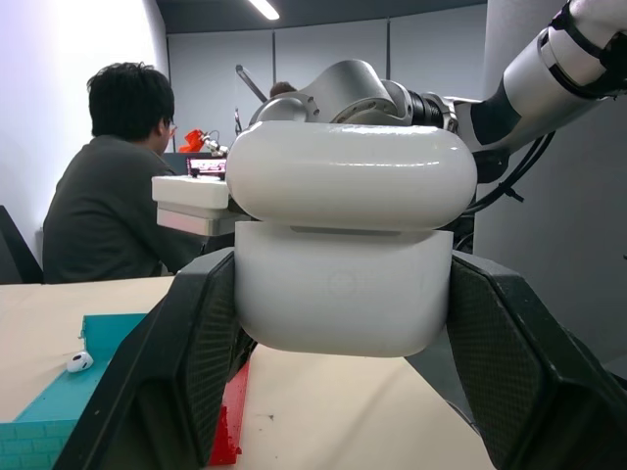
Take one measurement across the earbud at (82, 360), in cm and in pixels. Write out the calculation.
True size ≈ 2.2 cm
Edge pixels: (67, 366), (91, 358)
Size in the image = √((91 − 67)² + (366 − 358)²) = 25 px
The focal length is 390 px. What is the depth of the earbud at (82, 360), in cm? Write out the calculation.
Distance = focal length × true size ÷ size in the image = 390 × 2.2 ÷ 25 = 34.3 cm
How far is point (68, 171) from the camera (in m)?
0.897
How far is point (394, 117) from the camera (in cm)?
26.8
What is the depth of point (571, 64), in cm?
26.7
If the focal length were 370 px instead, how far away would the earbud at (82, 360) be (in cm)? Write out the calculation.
Distance = focal length × true size ÷ size in the image = 370 × 2.2 ÷ 25 = 32.6 cm
